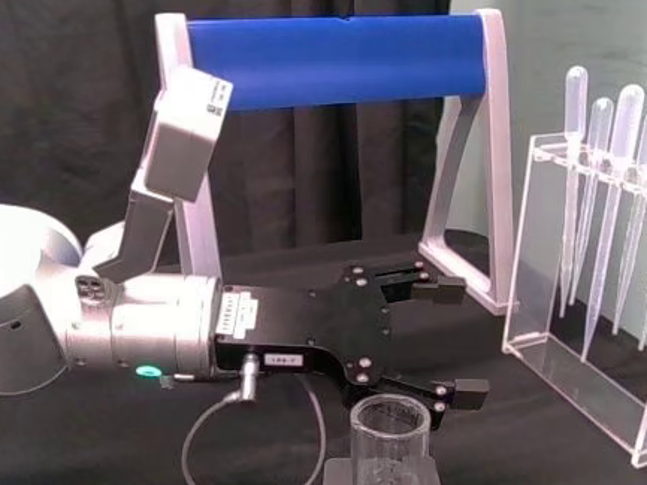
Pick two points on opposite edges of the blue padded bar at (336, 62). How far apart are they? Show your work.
Real span ≈ 6.7 cm
Edge pixels: (335, 18), (338, 101)
Span in the image = √((338 - 335)² + (101 - 18)²) = 83 px
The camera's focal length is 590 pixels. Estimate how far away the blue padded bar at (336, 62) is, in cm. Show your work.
Depth = focal length · real span / span in the image = 590 · 6.7 / 83 = 47.6 cm
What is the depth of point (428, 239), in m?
0.714
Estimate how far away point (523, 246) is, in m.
0.494
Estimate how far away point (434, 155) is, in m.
0.888
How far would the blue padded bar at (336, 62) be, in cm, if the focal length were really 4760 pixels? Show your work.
Depth = focal length · real span / span in the image = 4760 · 6.7 / 83 = 384.2 cm
